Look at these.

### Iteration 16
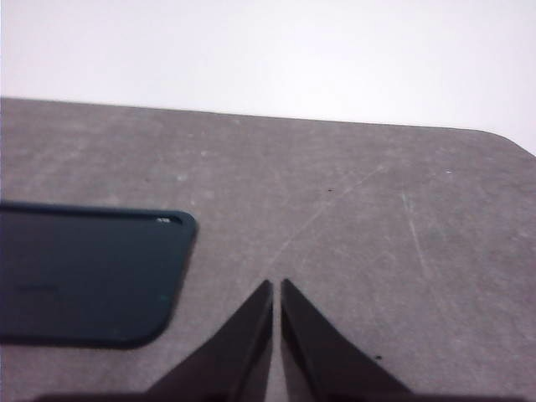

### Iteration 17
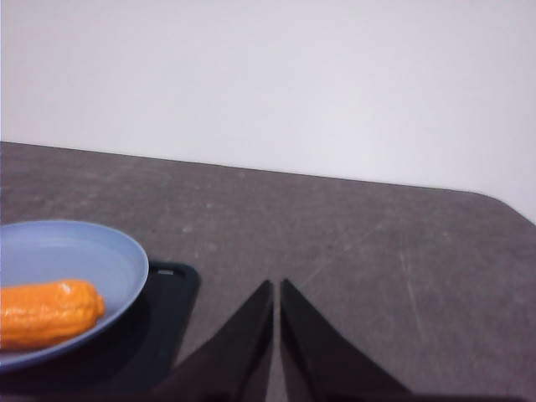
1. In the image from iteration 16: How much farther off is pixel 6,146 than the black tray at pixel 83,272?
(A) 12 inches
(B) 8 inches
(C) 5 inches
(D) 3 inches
B
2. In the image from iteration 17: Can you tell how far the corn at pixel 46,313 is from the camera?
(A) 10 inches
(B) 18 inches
A
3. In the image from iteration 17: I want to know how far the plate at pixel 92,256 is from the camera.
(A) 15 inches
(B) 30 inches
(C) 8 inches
A
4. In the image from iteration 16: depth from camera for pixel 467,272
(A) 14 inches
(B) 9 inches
A
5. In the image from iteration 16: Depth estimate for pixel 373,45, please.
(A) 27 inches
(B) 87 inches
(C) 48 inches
A
